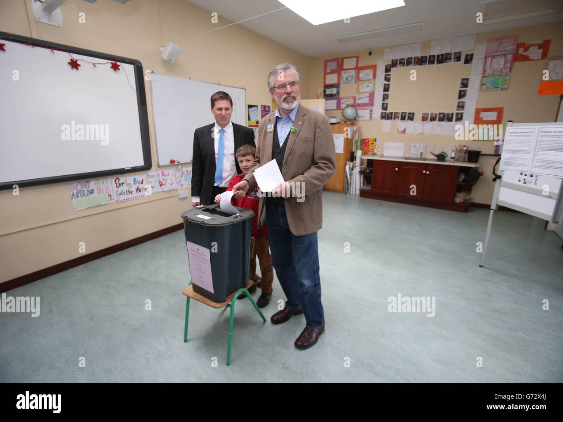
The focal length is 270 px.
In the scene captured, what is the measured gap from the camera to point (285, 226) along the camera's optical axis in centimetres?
165

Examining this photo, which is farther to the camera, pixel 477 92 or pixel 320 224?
pixel 477 92

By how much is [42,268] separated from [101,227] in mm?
602

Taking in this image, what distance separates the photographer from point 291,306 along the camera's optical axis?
202cm

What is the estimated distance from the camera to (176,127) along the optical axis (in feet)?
11.5

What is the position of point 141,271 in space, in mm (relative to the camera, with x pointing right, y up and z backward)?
(-1382, -602, -2685)

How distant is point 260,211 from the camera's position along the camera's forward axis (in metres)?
1.73

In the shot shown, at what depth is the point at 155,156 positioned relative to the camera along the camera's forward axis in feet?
11.0

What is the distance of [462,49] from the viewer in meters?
4.70

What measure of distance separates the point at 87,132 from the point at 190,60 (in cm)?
164

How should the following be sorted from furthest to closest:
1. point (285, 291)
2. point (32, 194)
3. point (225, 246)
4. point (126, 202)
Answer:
point (126, 202) > point (32, 194) > point (285, 291) > point (225, 246)

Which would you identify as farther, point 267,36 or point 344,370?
point 267,36

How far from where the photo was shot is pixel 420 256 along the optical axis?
3034mm

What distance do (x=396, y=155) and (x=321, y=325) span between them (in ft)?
15.8

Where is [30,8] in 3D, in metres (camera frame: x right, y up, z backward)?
(-2.06, 1.66, -2.22)

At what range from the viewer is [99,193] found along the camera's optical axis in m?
2.86

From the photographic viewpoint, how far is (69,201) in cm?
267

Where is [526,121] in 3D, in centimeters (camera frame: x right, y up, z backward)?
(407, 148, -449)

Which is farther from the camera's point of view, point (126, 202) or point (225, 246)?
point (126, 202)

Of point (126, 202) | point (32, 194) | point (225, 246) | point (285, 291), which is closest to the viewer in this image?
point (225, 246)

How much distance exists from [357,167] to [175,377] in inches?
201

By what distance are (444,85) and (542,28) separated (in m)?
1.38

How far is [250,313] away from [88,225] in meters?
2.03
